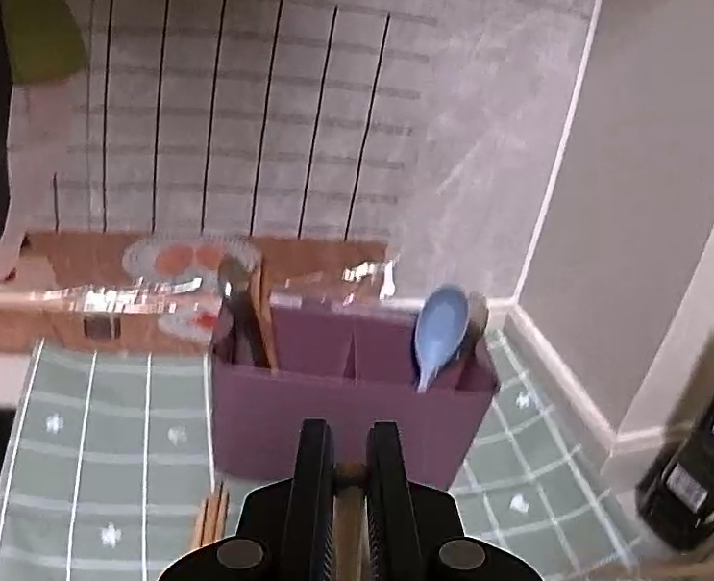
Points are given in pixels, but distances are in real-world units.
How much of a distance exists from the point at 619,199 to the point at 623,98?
0.272 feet

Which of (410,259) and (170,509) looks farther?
(410,259)

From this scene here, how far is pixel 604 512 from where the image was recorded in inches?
16.08

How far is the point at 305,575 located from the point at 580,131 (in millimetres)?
491

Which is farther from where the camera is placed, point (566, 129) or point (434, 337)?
point (566, 129)

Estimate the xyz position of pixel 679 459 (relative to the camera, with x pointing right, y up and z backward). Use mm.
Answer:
(249, -130, -394)

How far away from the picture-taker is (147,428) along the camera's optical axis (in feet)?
1.425

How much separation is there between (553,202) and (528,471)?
0.805 feet

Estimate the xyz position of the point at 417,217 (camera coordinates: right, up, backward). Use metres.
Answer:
(0.053, 0.063, -0.513)

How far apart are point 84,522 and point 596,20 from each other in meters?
0.561

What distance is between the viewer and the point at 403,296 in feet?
1.817

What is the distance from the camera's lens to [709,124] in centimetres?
33.8

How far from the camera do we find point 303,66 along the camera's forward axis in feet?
1.376

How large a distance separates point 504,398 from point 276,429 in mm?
230

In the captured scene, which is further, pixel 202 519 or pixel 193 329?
pixel 193 329

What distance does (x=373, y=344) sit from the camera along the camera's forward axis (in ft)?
1.442

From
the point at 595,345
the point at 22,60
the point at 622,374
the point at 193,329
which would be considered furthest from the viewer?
the point at 193,329

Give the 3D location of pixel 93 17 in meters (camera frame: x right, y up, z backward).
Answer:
(-0.186, 0.193, -0.358)

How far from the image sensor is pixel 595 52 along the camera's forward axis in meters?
0.453

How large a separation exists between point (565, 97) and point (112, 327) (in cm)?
44.5

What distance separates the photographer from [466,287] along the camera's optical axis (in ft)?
1.863

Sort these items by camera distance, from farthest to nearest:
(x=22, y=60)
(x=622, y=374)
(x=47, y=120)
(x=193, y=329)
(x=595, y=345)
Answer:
(x=193, y=329) > (x=595, y=345) > (x=622, y=374) > (x=47, y=120) > (x=22, y=60)

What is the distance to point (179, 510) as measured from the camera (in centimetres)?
37.5
